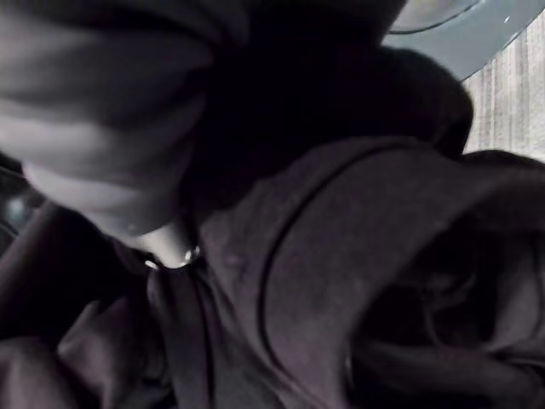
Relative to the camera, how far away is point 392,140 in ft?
0.24

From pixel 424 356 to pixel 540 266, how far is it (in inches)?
1.48

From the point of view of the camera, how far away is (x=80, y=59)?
4.3 centimetres

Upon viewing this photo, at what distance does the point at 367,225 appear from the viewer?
0.06 m

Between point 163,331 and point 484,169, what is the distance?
103 millimetres

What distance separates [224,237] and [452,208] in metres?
0.05

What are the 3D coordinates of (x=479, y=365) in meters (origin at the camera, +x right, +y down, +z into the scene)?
(0.059, 0.041, 0.074)

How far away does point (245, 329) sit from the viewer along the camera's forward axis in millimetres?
72

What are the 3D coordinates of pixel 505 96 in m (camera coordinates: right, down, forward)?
(0.564, -0.291, 0.626)

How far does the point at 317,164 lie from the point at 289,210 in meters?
0.01

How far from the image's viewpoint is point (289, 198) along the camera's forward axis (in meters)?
0.07

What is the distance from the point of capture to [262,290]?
67 millimetres

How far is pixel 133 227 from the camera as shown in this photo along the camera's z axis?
0.08m

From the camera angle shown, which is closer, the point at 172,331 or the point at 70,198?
the point at 70,198

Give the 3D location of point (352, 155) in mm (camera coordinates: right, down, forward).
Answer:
(22, -17, 69)

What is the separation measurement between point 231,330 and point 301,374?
2.6cm

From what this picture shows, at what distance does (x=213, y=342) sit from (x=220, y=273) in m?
0.03

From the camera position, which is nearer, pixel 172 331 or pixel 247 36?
pixel 247 36

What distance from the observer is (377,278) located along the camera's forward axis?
53 millimetres

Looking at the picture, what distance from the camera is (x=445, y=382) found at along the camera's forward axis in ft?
0.24

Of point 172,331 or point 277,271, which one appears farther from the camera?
point 172,331
